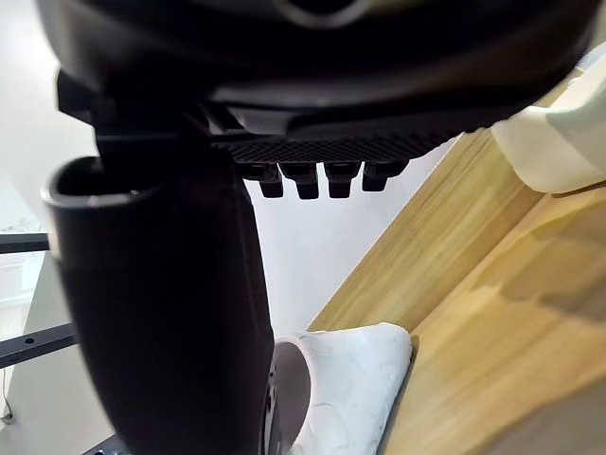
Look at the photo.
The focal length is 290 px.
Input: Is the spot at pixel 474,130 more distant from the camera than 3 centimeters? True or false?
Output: True.
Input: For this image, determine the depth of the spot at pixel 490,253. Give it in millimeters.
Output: 170 millimeters.
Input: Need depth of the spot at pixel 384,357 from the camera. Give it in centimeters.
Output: 14.5 centimeters.
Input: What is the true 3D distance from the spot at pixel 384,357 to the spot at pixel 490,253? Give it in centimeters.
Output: 9.1 centimeters.
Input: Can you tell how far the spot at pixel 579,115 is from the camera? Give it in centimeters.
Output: 8.7 centimeters.
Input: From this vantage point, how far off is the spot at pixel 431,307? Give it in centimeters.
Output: 18.9 centimeters.
